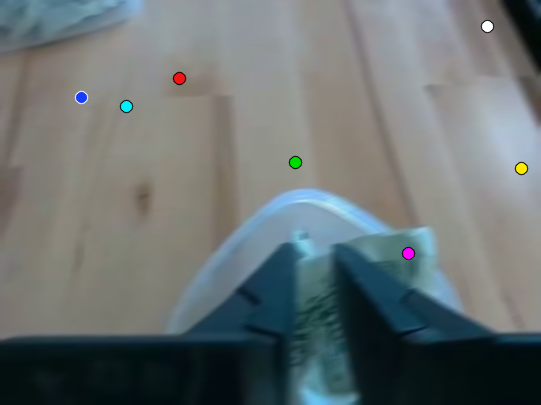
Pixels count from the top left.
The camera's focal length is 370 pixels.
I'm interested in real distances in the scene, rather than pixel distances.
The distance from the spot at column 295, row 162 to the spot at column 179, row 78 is 90 millimeters.
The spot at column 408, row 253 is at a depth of 123 millimeters.
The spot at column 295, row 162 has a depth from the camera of 207 millimeters.
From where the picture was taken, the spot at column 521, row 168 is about 221 millimeters away.
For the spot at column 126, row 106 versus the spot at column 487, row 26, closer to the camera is the spot at column 126, row 106.
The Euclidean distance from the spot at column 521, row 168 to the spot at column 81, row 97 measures 268 millimeters.
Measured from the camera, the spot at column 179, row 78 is 227 millimeters away.
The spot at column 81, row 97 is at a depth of 214 millimeters.
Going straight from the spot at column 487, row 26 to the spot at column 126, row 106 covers 278 millimeters.
